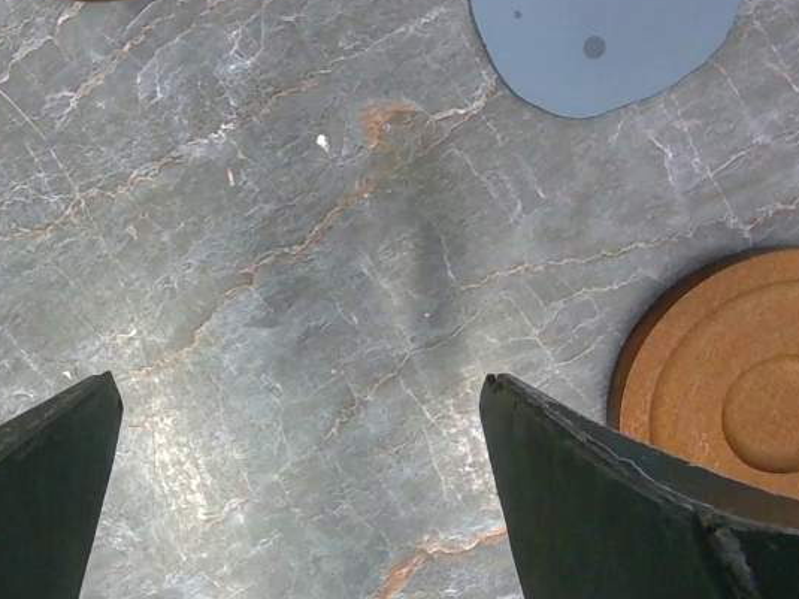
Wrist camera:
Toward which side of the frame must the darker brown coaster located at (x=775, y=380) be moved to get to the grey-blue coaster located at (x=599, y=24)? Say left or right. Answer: left
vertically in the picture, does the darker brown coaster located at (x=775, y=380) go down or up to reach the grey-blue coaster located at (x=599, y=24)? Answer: up
